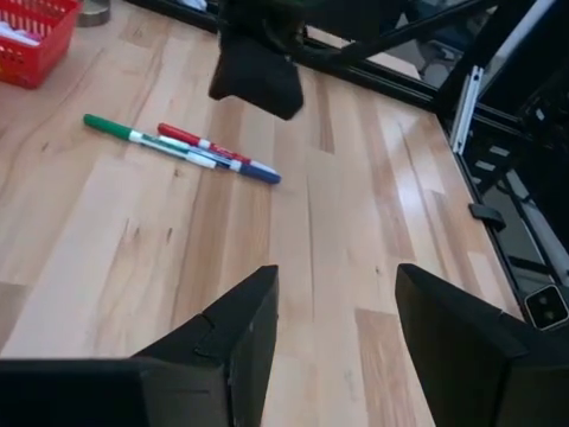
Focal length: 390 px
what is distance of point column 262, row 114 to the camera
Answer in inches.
about 20.4 in
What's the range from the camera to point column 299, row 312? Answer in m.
about 0.344 m
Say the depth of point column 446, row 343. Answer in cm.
about 7.6 cm
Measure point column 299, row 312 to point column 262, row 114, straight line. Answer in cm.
about 28.5 cm
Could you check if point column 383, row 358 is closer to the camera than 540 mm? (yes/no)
yes
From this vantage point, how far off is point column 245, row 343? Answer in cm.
about 6.9 cm
